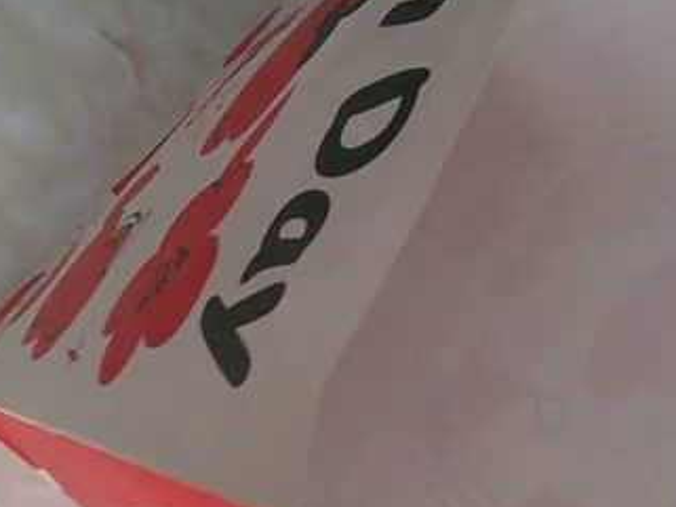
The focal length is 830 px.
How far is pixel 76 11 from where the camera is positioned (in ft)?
1.077

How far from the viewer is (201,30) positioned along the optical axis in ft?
1.170

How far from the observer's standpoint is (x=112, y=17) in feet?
1.102

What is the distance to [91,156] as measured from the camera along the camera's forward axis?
0.327 metres

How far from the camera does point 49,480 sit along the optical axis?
30.7cm

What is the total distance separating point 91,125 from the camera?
1.076 feet
